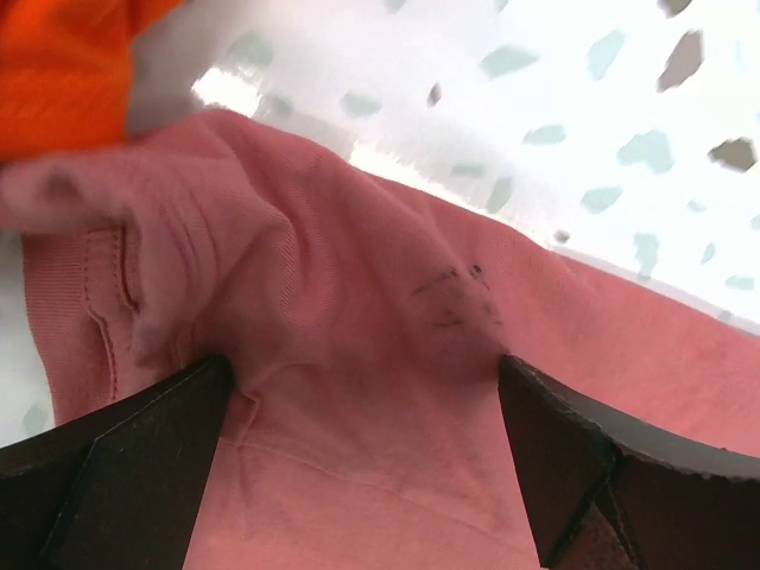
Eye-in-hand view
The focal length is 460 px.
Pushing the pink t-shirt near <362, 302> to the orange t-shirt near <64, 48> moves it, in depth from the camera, closer
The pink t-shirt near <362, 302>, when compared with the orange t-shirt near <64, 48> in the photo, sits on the right.
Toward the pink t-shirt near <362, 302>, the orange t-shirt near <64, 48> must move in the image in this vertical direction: down.
